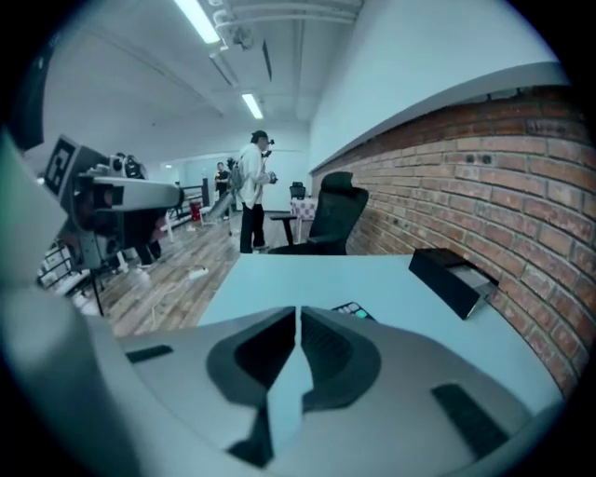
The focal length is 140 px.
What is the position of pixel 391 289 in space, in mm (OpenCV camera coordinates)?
(255, 141, 329)

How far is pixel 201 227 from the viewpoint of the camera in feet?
9.813

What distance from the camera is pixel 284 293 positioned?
31.8cm

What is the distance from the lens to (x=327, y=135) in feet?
5.838

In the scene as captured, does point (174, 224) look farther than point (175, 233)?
Yes

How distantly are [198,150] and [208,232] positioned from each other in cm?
329.2

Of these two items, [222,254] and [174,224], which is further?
[174,224]

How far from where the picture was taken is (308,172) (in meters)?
3.959

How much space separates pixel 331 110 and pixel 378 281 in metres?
2.196

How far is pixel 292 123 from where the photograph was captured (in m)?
3.565

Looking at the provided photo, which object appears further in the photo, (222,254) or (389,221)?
(222,254)

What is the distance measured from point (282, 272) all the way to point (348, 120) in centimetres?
142.1

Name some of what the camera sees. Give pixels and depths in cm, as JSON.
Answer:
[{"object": "calculator", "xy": [351, 309], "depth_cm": 25.6}]

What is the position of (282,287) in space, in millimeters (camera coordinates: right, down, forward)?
(-39, 124, 336)

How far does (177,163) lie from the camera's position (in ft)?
12.456

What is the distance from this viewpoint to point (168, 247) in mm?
1955

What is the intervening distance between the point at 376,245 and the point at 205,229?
3373mm

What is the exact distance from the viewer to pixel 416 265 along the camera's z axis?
1.232 feet
